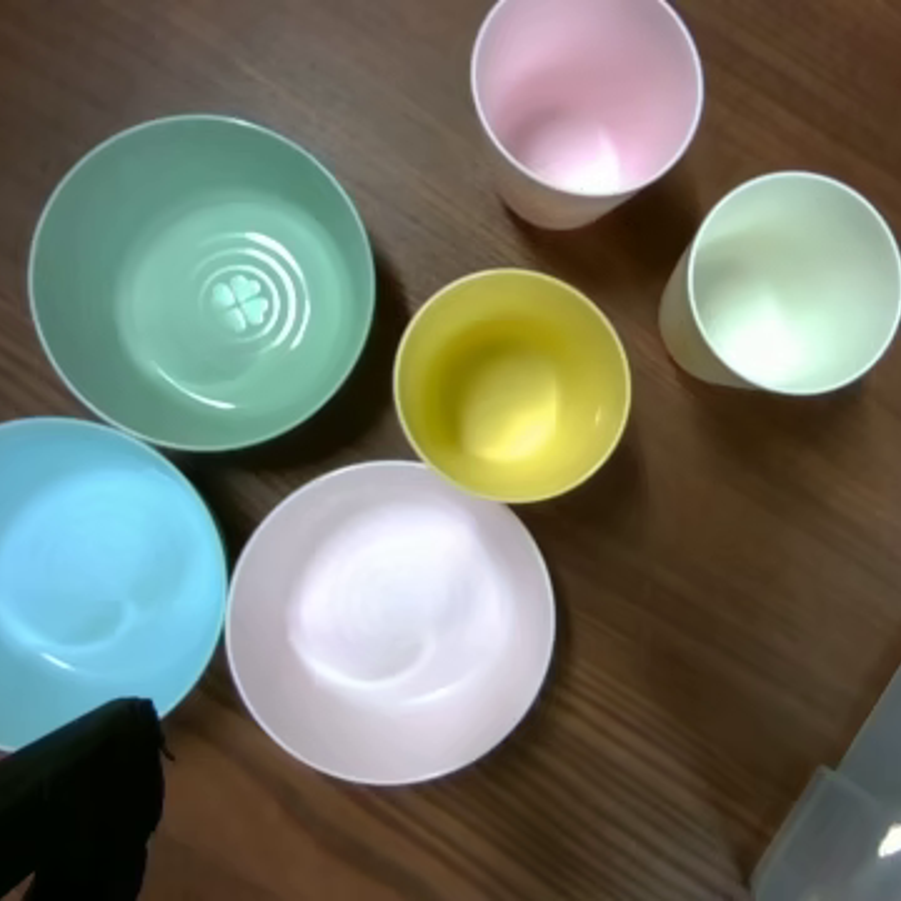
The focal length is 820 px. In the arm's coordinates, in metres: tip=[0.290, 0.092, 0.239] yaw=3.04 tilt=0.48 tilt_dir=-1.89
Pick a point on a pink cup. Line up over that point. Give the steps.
Pink cup: at (586, 63)
Going straight down, the gripper lands at: (488, 540)
Offset right in the picture ≈ 0.036 m
Offset up in the picture ≈ 0.189 m
Picture right, in the arm's axes = (cos(yaw), sin(yaw)) = (cos(3.04), sin(3.04)) = (-0.995, 0.101)
Picture up, in the arm's axes = (-sin(yaw), cos(yaw)) = (-0.101, -0.995)
Move = offset right × picture right + offset up × picture up = 0.036 × (-0.995, 0.101) + 0.189 × (-0.101, -0.995) = (-0.055, -0.184) m
Target = tip + move = (0.290, 0.092) + (-0.055, -0.184) = (0.235, -0.092) m
Distance to move = √((-0.055)² + (-0.184)²) = 0.192 m
Lined up to begin with (within 0.02 m)? 0.192 ≥ 0.02, so no
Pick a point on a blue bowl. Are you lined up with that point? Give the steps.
Blue bowl: at (46, 554)
Going straight down, the gripper lands at: (488, 540)
Offset right in the picture ≈ -0.178 m
Offset up in the picture ≈ -0.006 m
Picture right, in the arm's axes = (cos(yaw), sin(yaw)) = (cos(3.04), sin(3.04)) = (-0.995, 0.101)
Picture up, in the arm's axes = (-sin(yaw), cos(yaw)) = (-0.101, -0.995)
Move = offset right × picture right + offset up × picture up = -0.178 × (-0.995, 0.101) + (-0.006) × (-0.101, -0.995) = (0.178, -0.012) m
Target = tip + move = (0.290, 0.092) + (0.178, -0.012) = (0.468, 0.080) m
Distance to move = √(0.178² + (-0.012)²) = 0.178 m
Lined up (within 0.02 m)? 0.178 ≥ 0.02, so no
